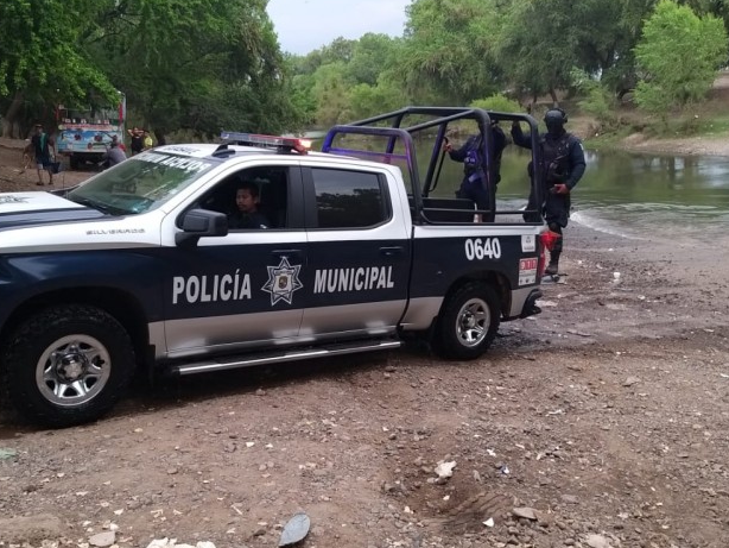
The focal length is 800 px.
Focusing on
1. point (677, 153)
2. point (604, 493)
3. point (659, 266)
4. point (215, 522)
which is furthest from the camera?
point (677, 153)

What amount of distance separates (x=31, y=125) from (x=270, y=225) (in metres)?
44.1

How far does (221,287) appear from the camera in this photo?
5.39 metres

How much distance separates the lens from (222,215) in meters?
5.06

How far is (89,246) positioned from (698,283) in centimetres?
921

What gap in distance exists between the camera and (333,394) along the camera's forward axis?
585 cm

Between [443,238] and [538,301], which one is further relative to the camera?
[538,301]

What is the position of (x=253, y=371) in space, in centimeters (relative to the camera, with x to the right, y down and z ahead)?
(-89, 78, 637)

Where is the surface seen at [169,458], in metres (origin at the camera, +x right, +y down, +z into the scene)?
(-1.10, 1.04, 4.49)

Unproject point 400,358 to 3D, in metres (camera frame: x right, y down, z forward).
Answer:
(0.32, 0.75, 7.07)

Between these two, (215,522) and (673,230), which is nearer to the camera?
(215,522)

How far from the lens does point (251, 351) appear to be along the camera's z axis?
5725mm

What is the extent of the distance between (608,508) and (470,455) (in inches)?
33.1

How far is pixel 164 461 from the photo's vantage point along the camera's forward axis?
14.5 feet

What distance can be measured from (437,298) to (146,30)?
22966 millimetres

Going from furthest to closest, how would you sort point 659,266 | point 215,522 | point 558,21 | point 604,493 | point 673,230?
point 558,21
point 673,230
point 659,266
point 604,493
point 215,522

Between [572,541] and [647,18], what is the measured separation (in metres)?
57.0

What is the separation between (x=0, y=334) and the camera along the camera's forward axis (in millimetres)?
4655

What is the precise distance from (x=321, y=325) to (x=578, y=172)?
4648 mm

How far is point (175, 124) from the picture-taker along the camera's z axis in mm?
43303

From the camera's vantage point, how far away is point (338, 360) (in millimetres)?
6818

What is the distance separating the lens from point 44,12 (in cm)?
1498

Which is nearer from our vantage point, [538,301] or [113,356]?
[113,356]
